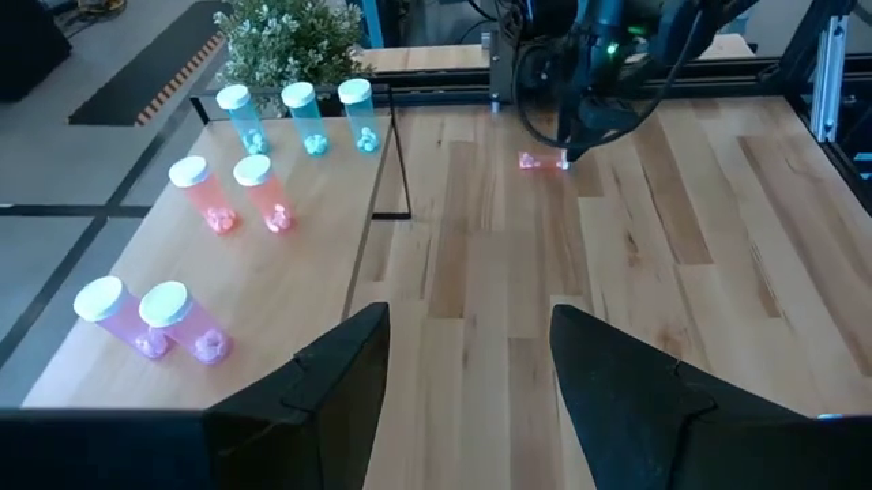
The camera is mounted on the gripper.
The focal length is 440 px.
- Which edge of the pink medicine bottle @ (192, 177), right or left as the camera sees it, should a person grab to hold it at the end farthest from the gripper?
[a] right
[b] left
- [b] left
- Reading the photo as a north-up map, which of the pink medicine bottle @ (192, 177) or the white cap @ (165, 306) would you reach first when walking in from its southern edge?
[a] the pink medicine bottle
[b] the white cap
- [b] the white cap
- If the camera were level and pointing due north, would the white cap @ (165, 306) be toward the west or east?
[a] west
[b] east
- [a] west
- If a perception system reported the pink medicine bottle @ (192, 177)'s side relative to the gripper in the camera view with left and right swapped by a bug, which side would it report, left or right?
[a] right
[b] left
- [a] right
